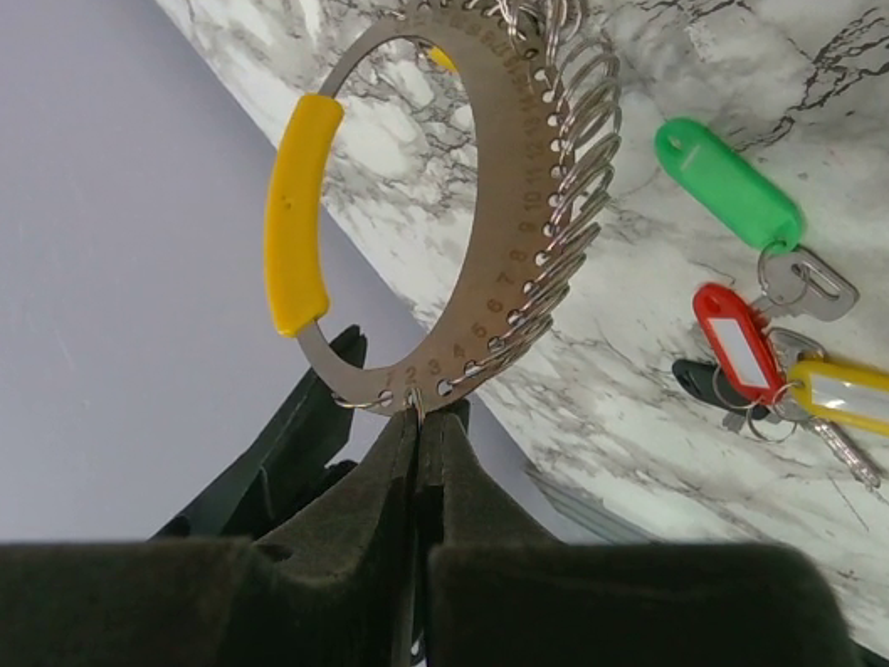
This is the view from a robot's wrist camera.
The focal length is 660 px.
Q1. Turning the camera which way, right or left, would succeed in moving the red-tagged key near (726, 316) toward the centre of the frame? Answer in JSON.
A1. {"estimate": "right"}

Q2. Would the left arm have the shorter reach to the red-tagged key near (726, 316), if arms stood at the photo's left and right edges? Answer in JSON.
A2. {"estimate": "no"}

